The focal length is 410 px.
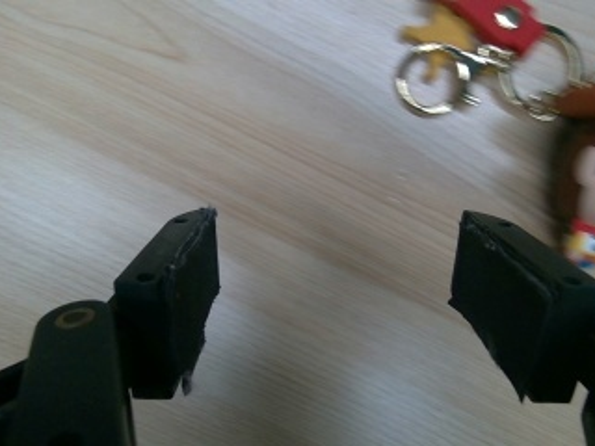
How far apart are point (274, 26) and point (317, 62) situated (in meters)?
0.019

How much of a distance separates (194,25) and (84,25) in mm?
37

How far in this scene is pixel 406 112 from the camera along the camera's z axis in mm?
139

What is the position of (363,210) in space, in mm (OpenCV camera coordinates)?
(23, -4, 141)

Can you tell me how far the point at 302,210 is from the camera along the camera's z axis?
141 mm

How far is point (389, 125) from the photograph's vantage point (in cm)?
13.9

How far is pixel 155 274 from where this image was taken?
70 mm

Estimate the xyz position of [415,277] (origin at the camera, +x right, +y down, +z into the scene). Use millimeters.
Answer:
(42, 19, 142)

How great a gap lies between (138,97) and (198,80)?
0.021 m

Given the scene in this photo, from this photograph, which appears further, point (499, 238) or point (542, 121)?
point (542, 121)

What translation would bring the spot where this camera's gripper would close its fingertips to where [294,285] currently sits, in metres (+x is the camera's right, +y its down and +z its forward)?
(-0.011, 0.015, 0.030)

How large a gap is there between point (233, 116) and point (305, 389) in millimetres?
99

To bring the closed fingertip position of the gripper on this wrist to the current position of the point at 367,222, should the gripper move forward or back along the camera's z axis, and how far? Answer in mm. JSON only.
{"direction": "forward", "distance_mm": 29}

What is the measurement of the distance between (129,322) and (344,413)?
0.331 feet

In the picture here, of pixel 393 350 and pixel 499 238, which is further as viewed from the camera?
pixel 393 350

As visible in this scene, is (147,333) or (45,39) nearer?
(147,333)

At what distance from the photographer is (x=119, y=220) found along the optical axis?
5.54 inches

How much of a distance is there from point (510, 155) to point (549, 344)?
9.0cm

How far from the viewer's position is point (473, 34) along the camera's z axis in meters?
0.137

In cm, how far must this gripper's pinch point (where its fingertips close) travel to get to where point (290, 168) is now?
4.0

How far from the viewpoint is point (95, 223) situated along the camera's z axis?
0.141 m

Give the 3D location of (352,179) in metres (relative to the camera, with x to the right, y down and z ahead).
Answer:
(0.019, -0.015, 0.140)

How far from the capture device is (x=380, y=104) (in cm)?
13.9

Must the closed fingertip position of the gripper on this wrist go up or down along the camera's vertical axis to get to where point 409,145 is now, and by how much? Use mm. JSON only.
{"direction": "up", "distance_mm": 33}

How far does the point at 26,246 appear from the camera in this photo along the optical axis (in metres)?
0.141
